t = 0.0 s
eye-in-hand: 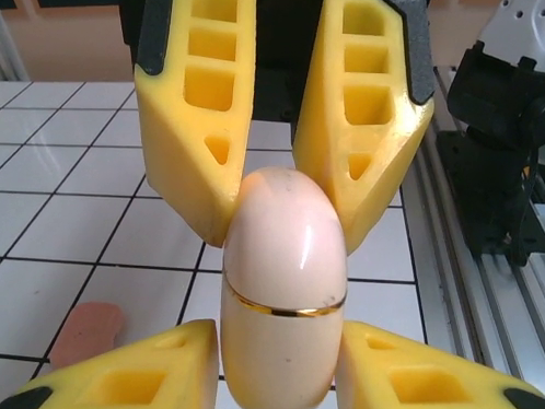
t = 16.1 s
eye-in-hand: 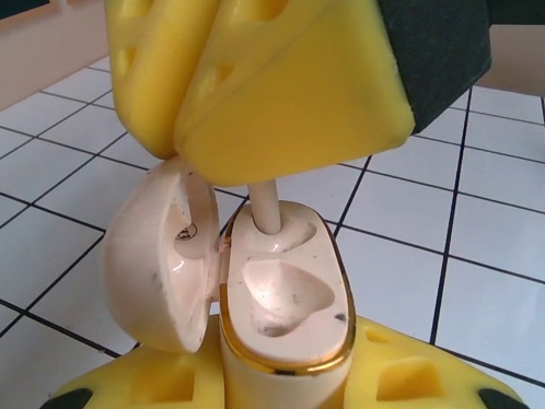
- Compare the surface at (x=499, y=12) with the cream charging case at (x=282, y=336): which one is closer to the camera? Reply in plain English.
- Comparing how far the surface at (x=499, y=12) and the cream charging case at (x=282, y=336) are from the camera, the nearer is the cream charging case at (x=282, y=336).
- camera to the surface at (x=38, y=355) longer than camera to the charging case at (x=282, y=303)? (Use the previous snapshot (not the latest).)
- yes
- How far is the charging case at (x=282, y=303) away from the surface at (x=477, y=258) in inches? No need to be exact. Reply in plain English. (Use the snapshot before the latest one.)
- The real-world distance between the charging case at (x=282, y=303) and the surface at (x=477, y=258) is approximately 15 inches.
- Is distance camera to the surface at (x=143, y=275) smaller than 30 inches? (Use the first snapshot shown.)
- yes
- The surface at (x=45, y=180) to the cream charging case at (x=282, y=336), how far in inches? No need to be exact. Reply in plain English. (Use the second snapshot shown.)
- The cream charging case at (x=282, y=336) lies at a distance from the surface at (x=45, y=180) of about 19 inches.
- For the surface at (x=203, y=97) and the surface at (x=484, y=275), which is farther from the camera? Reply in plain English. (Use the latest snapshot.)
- Between the surface at (x=203, y=97) and the surface at (x=484, y=275), the greater distance from the camera belongs to the surface at (x=484, y=275).
